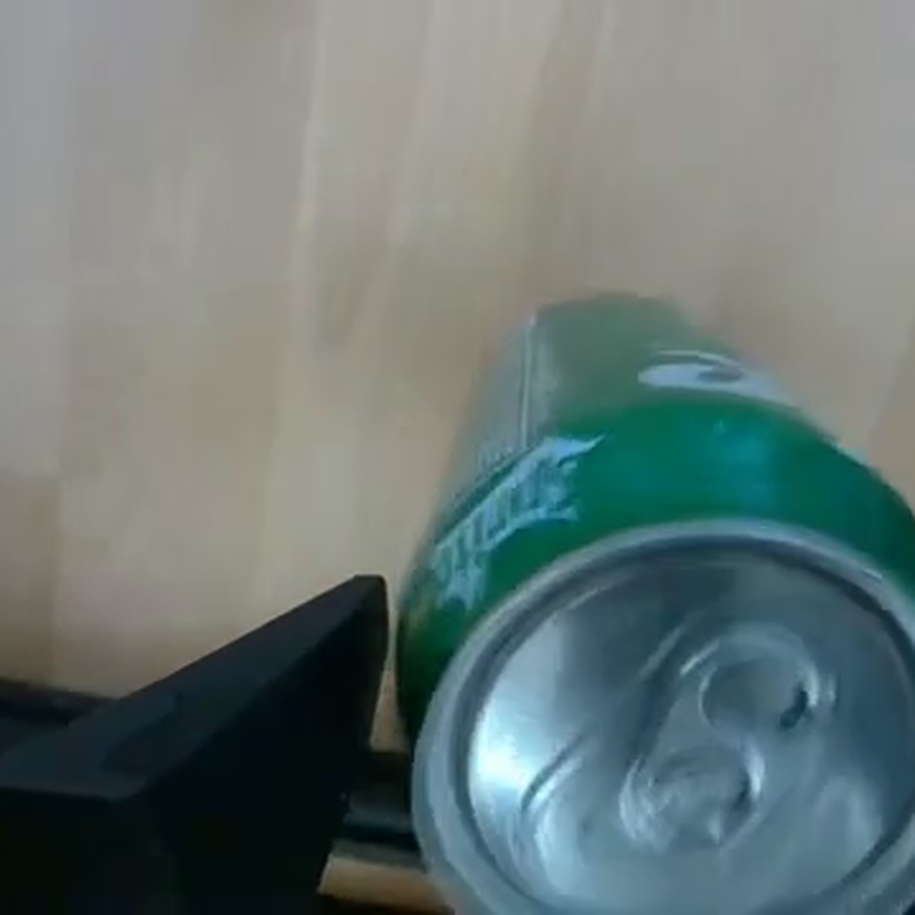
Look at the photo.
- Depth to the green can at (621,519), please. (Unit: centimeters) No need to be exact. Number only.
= 7
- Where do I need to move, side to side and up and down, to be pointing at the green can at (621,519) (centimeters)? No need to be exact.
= 1 left / 3 up
